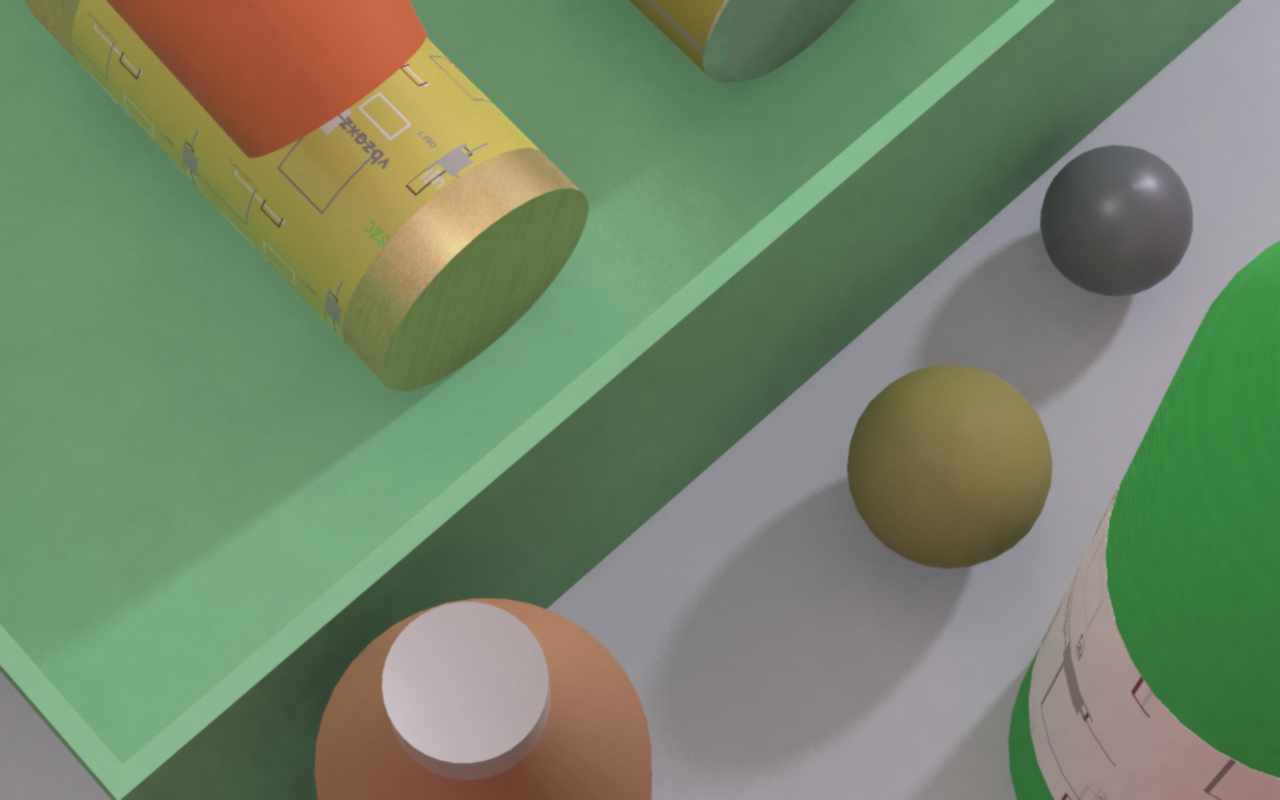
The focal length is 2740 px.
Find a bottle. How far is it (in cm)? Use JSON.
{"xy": [484, 712], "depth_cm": 49.1}
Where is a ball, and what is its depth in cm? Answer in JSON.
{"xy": [1116, 220], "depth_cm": 70.1}
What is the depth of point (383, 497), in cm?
71.2
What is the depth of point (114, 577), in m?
0.704
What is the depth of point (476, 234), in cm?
66.2
